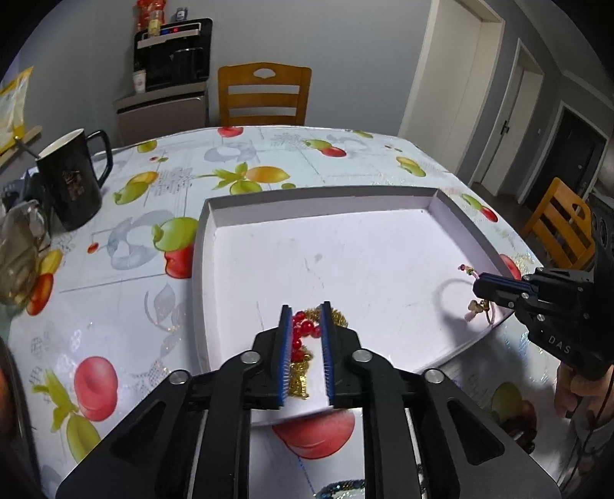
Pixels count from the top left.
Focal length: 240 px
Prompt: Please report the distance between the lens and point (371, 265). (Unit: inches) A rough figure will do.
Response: 9

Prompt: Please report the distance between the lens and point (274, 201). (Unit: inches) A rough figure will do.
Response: 9

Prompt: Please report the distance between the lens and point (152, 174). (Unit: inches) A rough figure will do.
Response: 12

